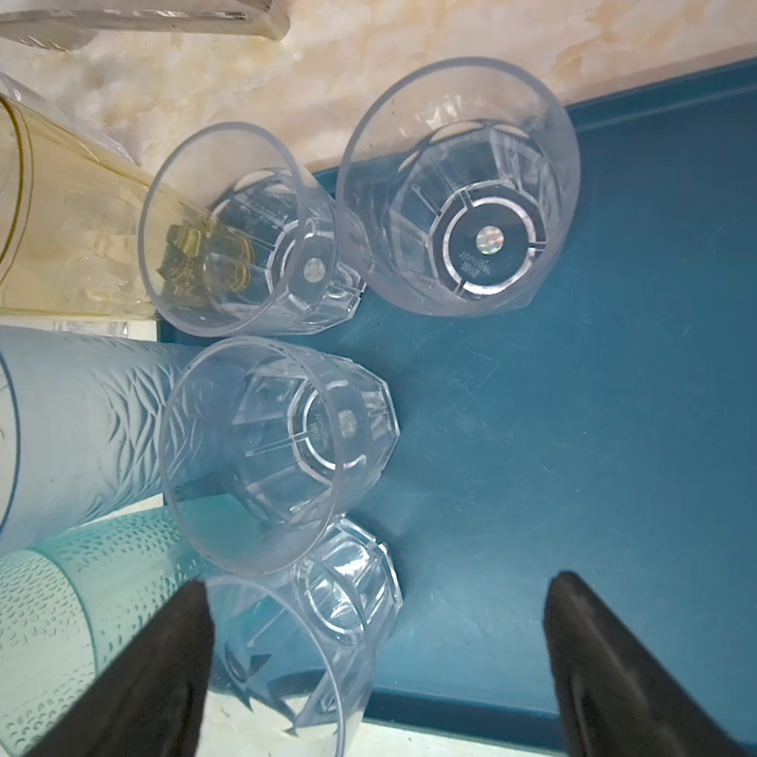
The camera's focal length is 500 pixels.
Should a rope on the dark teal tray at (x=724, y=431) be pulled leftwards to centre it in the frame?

Yes.

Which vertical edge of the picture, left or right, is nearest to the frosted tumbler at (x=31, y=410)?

Left.

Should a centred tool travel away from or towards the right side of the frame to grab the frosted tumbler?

Away from.

